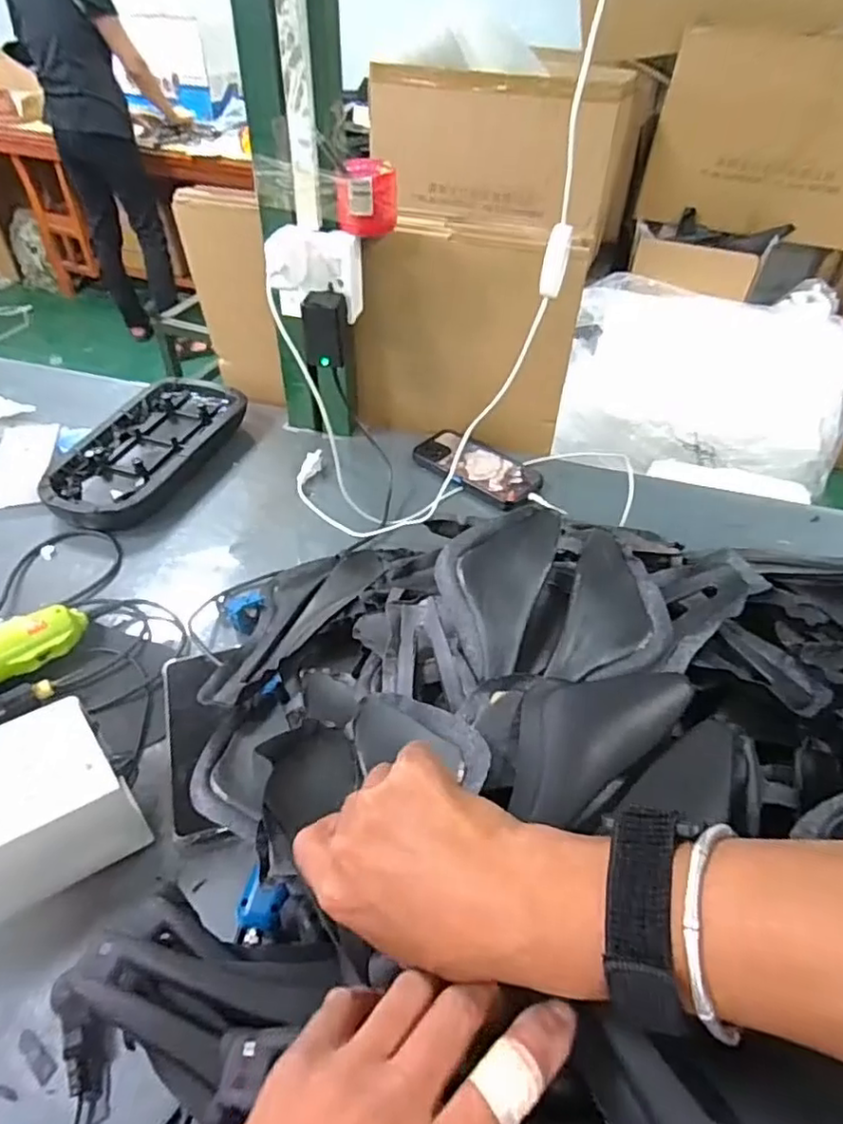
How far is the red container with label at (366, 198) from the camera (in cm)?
66.4
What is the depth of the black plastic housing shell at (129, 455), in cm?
81.0
